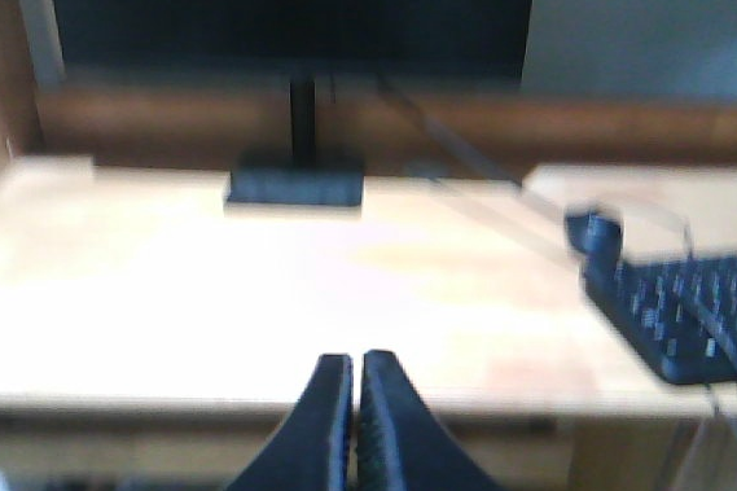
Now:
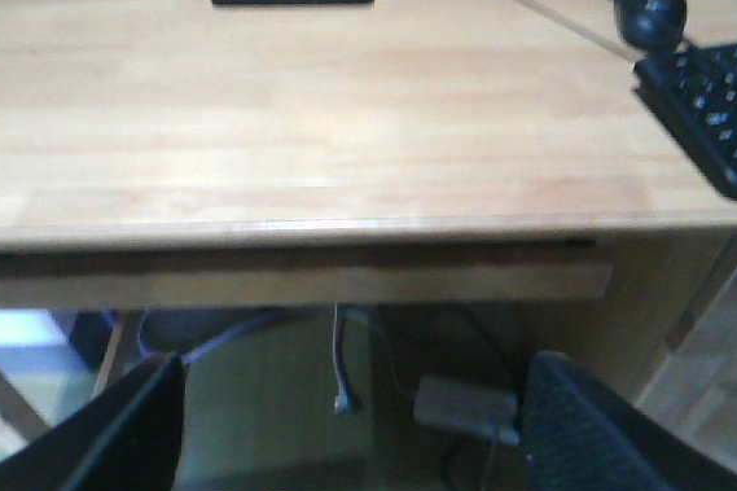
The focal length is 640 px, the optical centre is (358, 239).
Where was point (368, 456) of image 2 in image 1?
out of view
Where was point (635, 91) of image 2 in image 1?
[581, 296]
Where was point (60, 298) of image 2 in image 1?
[47, 462]
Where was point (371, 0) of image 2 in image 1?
[358, 206]
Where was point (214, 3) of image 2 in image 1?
[224, 200]
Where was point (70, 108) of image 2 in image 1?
[88, 283]
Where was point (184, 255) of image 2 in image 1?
[175, 423]
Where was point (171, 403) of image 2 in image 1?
on the gripper
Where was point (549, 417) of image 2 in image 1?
on the gripper
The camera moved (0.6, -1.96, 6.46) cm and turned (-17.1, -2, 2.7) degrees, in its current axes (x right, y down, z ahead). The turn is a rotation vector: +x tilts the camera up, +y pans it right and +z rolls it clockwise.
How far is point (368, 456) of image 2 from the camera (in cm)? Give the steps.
Same point in image 1: out of view, so can't triangulate
Depth: about 111.5 cm
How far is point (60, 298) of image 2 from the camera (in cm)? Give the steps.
Same point in image 1: (47, 462)
Lens distortion: small
Corrected for the turn = (47, 462) rotated by (17.1, 2, -2.7) degrees = (97, 273)
Disparity in x = 97 - 60 = 37 px
Pixels from centre = 97 - 358 = -261 px
Depth = (focal length * move right - pixels from centre * move ahead) / disparity = (640 * 0.6 - (-261) * 6.46) / 37 = (384 - (-1686.06)) / 37 = 2070.06 / 37 = 55.9 cm
